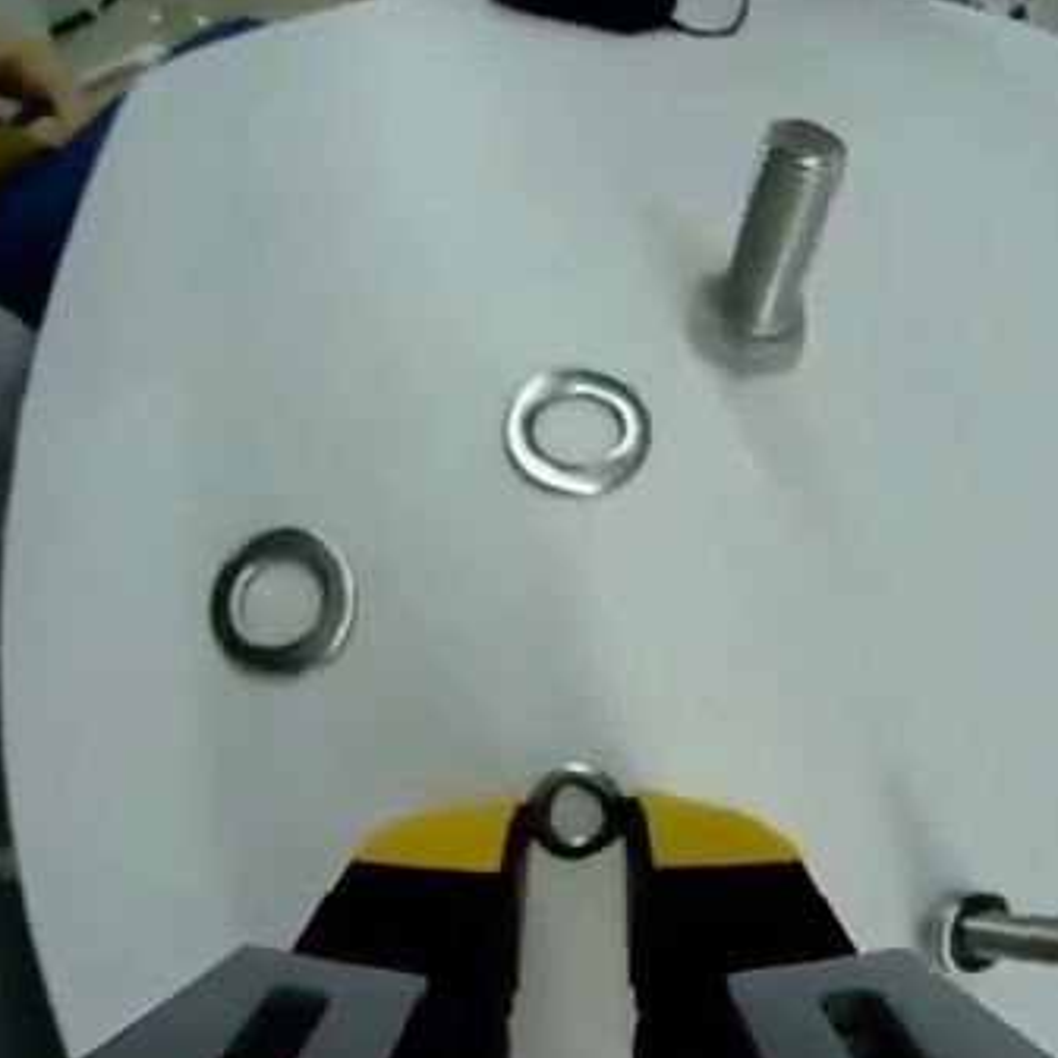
With x increasing to the right across the image, is the x-coordinate of the silver metal washer located at (599, 477) greater than that of the small washer located at (291, 543)? yes
If the left and right halves of the photo were swapped, would the small washer located at (291, 543) end up in the right half? yes
